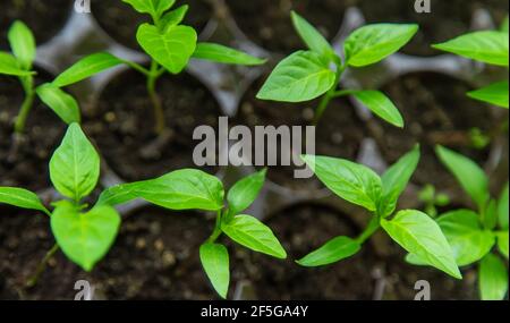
- Need depth of the thin stem at [42, 266] from the camera. Tell me briefly.
- The depth is 33.8 cm.
- Tell me the width of the green leaf at [298, 78] in the real world. Tell me briefly.
- I'd put it at 1.7 cm.
- What's your best estimate of how long the green leaf at [298, 78] is? Tell me briefly.
- Around 2.6 cm long.
- What distance separates the young sprout at [207, 201] from the camera? Tell me briefly.
- Estimated at 29.4 cm.
- Tell me how far into the scene the green leaf at [298, 78] sits, measured from the camera. Tell me briefly.
- The depth is 31.2 cm.
